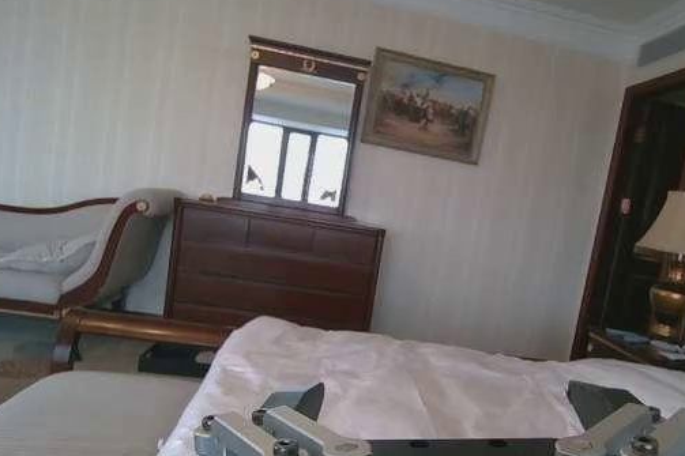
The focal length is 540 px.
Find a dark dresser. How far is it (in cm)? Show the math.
Location: (248, 259)
Edges: (172, 257), (376, 277)
Apparent size = √((376 − 172)² + (277 − 257)²) = 205 px
Physical size ≈ 113.2 cm
Distance from the camera = focal length × physical size ÷ apparent size = 540 × 113.2 ÷ 205 = 298.2 cm
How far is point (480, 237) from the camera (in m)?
3.735
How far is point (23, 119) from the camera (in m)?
3.132
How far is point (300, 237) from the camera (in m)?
3.055
